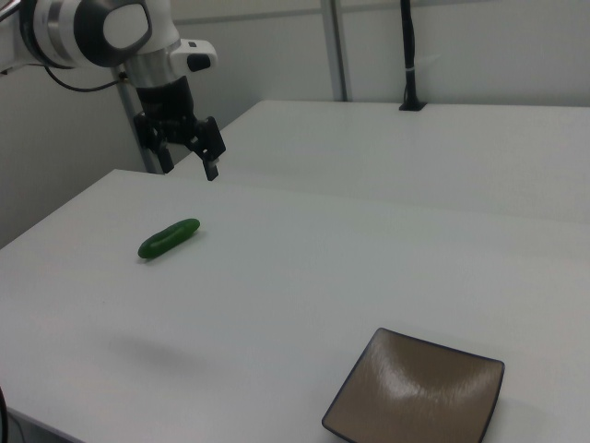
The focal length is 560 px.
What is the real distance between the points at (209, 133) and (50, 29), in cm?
25.2
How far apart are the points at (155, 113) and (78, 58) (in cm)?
15.5
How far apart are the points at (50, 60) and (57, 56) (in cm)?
2.3
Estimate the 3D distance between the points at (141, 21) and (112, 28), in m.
0.045
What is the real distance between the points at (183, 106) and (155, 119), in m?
0.046
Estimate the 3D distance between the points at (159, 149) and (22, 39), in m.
0.260
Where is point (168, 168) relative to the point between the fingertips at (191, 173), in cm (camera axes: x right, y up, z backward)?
-4.1, 1.0, -1.4
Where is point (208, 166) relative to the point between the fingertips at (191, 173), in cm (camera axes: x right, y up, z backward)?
3.5, 0.8, 4.2
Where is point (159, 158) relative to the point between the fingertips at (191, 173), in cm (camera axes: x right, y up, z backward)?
-5.0, 2.5, 0.5
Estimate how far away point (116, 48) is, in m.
0.678
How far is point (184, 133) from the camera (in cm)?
84.9
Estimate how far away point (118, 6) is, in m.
0.666
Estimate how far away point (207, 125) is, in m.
0.828
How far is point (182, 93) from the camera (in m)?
0.815
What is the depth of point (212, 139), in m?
0.838
